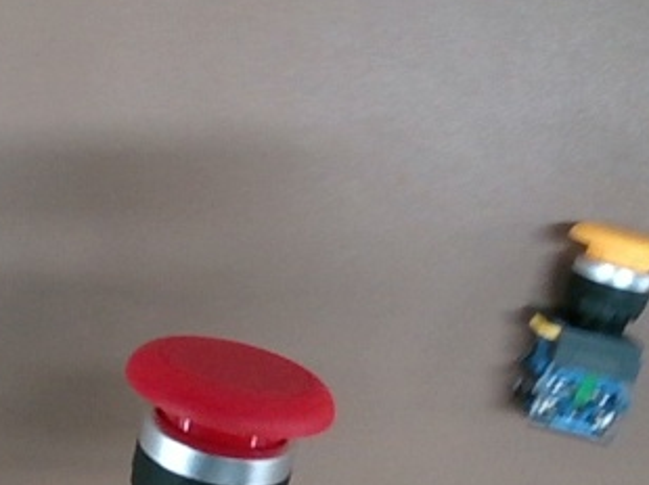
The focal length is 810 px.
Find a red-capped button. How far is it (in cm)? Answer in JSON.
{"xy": [233, 400], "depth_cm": 13.9}
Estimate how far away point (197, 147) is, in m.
0.315
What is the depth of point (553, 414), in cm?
30.6
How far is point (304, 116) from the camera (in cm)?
31.1
